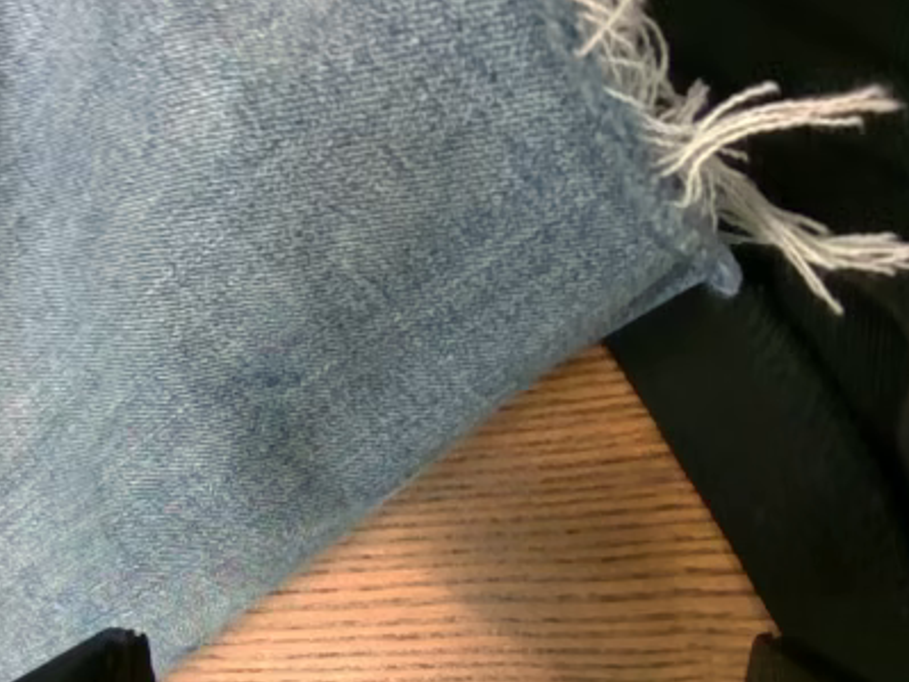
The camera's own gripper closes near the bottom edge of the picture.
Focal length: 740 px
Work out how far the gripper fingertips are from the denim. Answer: 0.076 m
